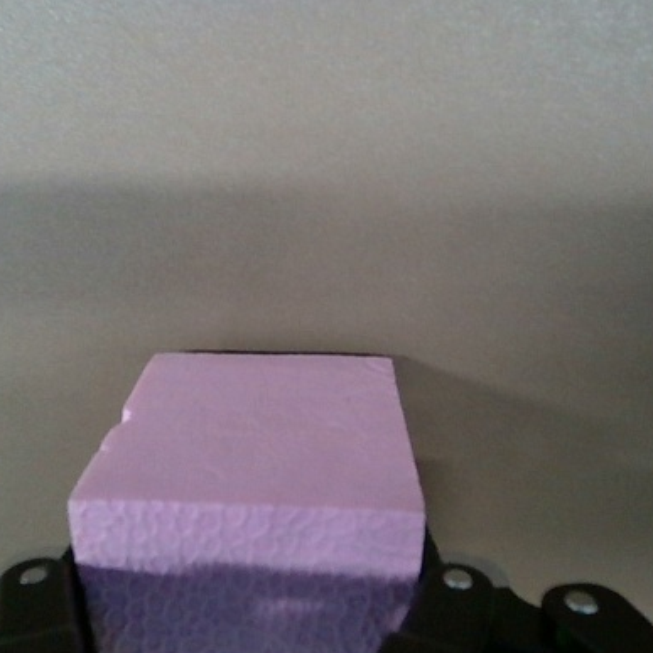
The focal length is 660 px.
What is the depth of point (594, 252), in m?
0.153
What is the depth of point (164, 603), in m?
0.116
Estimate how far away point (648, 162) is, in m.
0.147
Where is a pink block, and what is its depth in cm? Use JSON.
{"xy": [245, 512], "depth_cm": 11.1}
